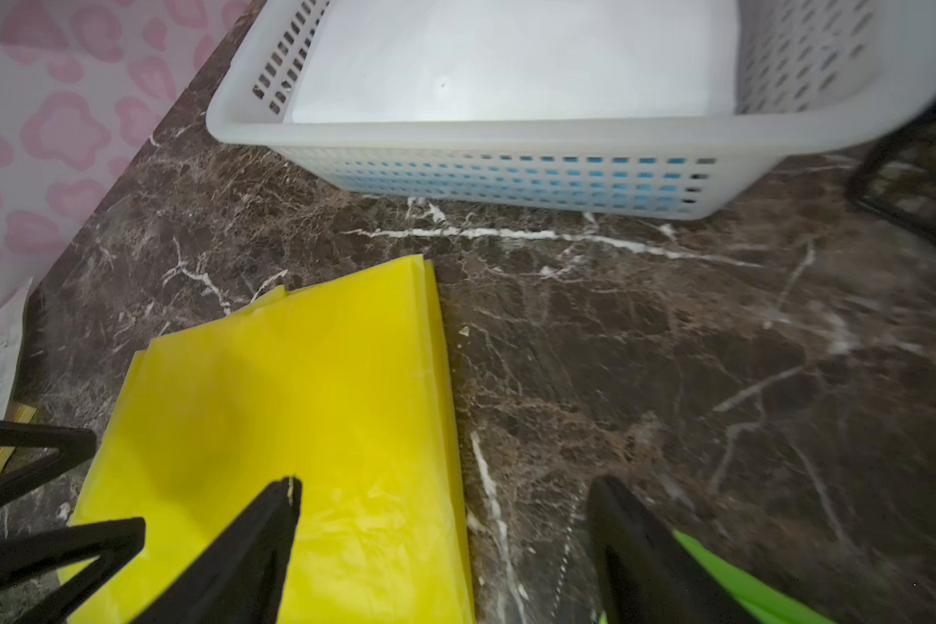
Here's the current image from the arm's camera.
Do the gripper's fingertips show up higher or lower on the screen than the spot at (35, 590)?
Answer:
Higher
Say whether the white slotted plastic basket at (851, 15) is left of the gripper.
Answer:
No
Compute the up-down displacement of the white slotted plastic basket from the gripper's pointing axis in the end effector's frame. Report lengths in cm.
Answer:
10.9cm up
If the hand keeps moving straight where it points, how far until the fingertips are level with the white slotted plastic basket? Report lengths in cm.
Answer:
Around 10.6cm
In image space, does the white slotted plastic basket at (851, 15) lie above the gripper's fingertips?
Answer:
Yes
